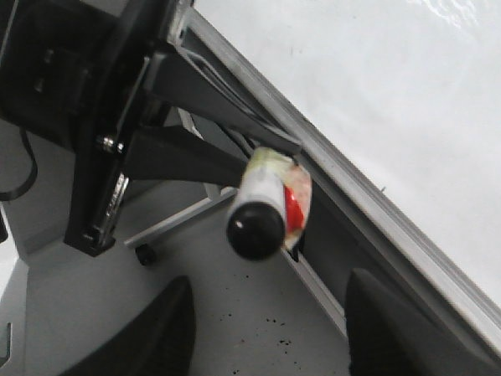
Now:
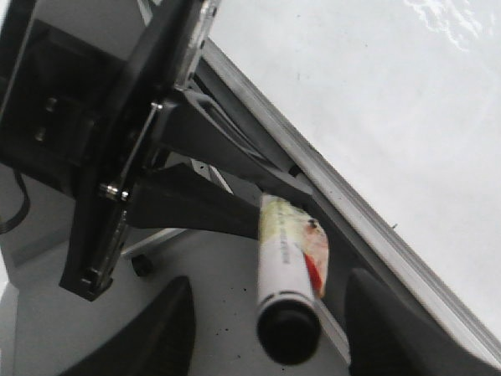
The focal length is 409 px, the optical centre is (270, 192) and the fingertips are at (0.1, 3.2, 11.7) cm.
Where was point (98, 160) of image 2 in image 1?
[94, 112]
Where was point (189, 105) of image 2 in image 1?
[180, 56]
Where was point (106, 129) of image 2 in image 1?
[101, 79]
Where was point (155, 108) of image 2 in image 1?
[147, 62]
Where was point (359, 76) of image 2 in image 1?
[349, 47]
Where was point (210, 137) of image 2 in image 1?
[202, 90]
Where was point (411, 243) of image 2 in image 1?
[400, 204]
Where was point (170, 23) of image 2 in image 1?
out of view
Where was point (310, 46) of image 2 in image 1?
[302, 21]
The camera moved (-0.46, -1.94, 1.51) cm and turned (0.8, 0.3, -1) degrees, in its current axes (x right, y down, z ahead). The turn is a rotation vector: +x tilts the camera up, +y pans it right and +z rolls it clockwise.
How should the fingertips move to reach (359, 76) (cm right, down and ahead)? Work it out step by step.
Match in image 1: (349, 47)
Lens distortion: small
With the camera's turn undone = (349, 47) rotated by (-0.8, -0.3, 1) degrees = (349, 55)
Disparity in y = 55 - 76 = -21 px
Pixels from centre = 55 - 192 = -137 px
Depth = (focal length × move down - pixels from centre × move ahead) / disparity = (409 × (-1.94) - (-137) × 1.51) / (-21) = (-793.46 - (-206.87)) / (-21) = -586.59 / (-21) = 27.9 cm
Right of the camera = (x - centre x) × depth / focal length = (359 - 270) × 27.9 / 409 = 6.1 cm
Down from the camera = (y - centre y) × depth / focal length = (76 - 192) × 27.9 / 409 = -7.9 cm
Offset = (right, down, depth) - fingertips = (6.1, -7.9, 27.9) - (0.1, 3.2, 11.7) = (6.0, -11.1, 16.2) cm
Is that point where the fingertips would close? no
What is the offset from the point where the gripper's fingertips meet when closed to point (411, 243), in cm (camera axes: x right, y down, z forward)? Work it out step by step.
Match in image 1: (400, 204)
Lens distortion: small
With the camera's turn undone = (400, 204) rotated by (-0.8, -0.3, 1) degrees = (397, 212)
Disparity in y = 212 - 243 = -31 px
Pixels from centre = 212 - 192 = 20 px
Depth = (focal length × move down - pixels from centre × move ahead) / disparity = (409 × (-1.94) - 20 × 1.51) / (-31) = (-793.46 - 30.2) / (-31) = -823.66 / (-31) = 26.6 cm
Right of the camera = (x - centre x) × depth / focal length = (411 - 270) × 26.6 / 409 = 9.2 cm
Down from the camera = (y - centre y) × depth / focal length = (243 - 192) × 26.6 / 409 = 3.3 cm
Offset = (right, down, depth) - fingertips = (9.2, 3.3, 26.6) - (0.1, 3.2, 11.7) = (9.1, 0.1, 14.9) cm
Is that point where the fingertips would close? no
